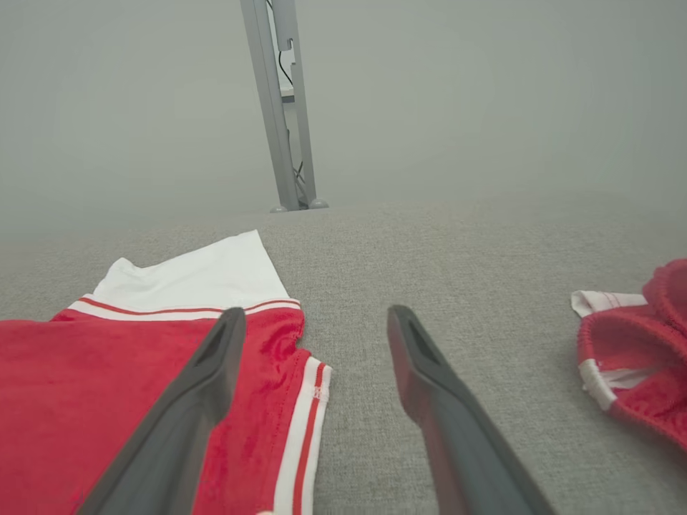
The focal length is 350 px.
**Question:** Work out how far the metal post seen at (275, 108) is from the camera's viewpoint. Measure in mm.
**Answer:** 601

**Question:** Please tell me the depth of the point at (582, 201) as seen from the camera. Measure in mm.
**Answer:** 360

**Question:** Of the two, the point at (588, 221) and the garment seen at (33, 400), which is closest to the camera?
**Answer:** garment seen at (33, 400)

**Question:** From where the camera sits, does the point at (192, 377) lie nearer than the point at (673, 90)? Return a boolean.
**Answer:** true

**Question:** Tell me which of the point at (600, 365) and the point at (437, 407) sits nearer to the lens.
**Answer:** point at (437, 407)

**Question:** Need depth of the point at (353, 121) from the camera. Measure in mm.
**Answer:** 623

